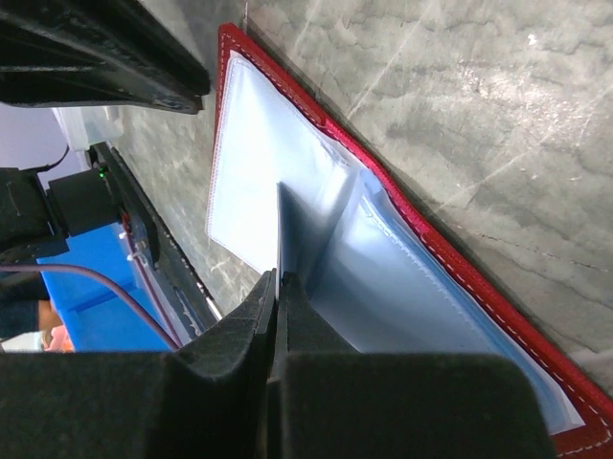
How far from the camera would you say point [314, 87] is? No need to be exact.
approximately 5 inches
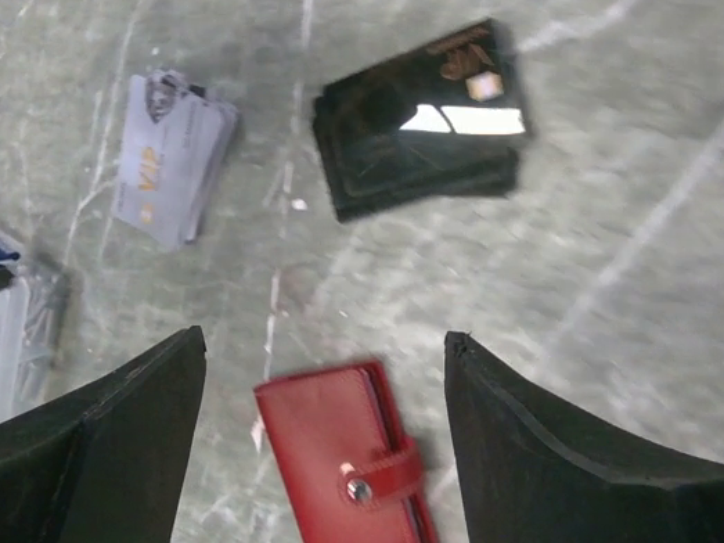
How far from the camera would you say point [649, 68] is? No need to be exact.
approximately 9 inches
